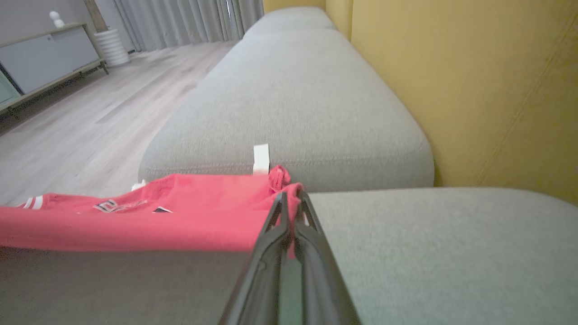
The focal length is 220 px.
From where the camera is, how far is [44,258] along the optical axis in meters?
0.207

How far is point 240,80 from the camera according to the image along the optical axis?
58.6cm

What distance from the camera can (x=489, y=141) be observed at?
315 mm

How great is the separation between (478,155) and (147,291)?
456mm

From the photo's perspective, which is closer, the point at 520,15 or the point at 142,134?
the point at 520,15

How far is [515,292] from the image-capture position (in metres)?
0.160

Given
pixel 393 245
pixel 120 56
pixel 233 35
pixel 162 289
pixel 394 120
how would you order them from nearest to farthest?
1. pixel 162 289
2. pixel 393 245
3. pixel 394 120
4. pixel 120 56
5. pixel 233 35

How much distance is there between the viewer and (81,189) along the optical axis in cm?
90.3

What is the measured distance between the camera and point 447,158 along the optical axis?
0.387 meters

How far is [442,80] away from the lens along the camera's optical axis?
1.266 feet

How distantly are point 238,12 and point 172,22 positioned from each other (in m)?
0.886

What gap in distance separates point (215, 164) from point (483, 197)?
0.379 metres

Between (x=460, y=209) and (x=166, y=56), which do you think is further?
(x=166, y=56)

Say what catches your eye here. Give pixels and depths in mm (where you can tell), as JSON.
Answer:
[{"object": "grey cushion", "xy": [429, 248], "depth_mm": 197}, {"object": "garment", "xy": [171, 217]}]

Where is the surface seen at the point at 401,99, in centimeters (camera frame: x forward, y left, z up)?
(54.3, -27.6, 20.1)

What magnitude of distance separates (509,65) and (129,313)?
1.565ft

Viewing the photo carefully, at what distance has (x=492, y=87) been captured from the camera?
0.291 metres

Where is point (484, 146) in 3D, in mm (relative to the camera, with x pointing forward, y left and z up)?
(324, -291, 52)
